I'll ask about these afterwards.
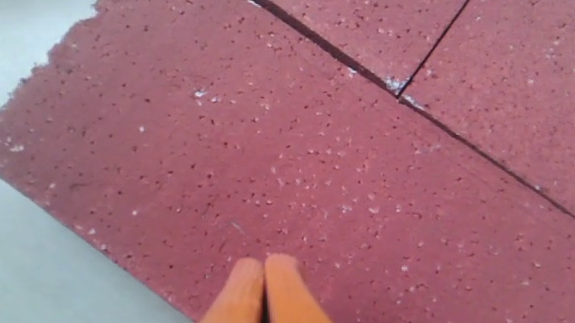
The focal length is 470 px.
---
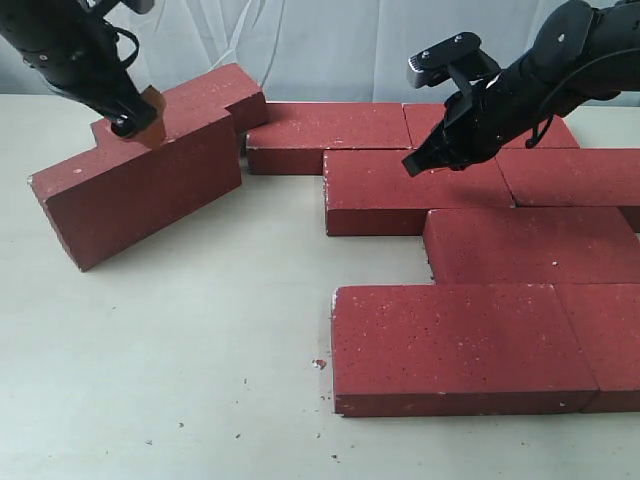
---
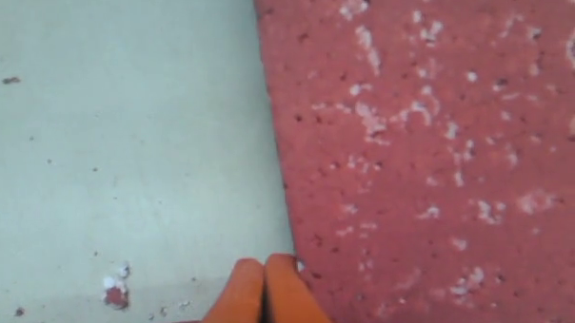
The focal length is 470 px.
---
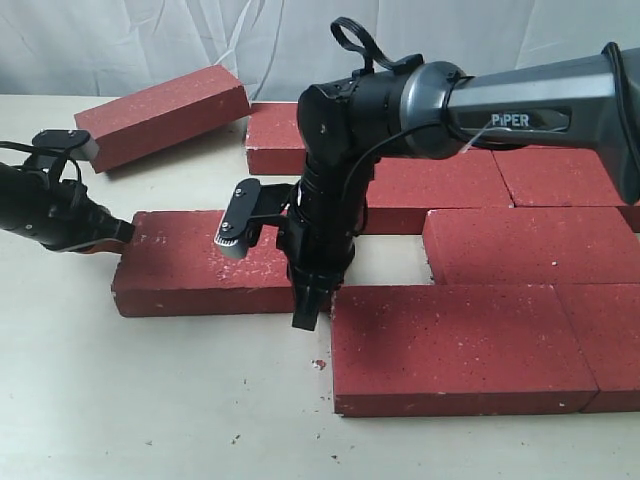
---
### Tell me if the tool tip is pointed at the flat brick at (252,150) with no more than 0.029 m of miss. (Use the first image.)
Yep

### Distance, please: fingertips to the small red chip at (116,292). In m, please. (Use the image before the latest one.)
0.064 m

